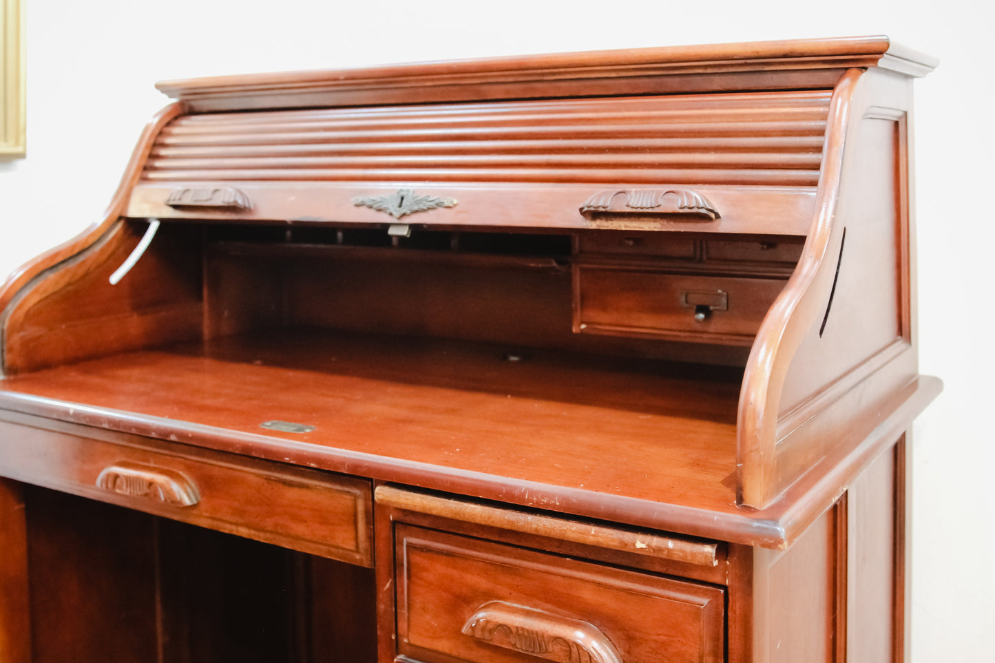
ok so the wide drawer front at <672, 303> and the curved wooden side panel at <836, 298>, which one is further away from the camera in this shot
the wide drawer front
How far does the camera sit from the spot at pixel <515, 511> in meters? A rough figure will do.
1.7 meters
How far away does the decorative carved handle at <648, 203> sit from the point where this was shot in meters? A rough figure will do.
1.9 meters
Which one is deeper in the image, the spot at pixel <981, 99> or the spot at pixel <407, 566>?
the spot at pixel <981, 99>
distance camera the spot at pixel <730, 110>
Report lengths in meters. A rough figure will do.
1.9 meters
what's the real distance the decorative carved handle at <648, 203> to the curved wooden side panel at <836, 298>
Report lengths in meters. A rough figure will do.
0.3 meters
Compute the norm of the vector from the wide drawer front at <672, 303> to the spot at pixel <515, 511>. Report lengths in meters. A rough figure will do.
0.5 meters
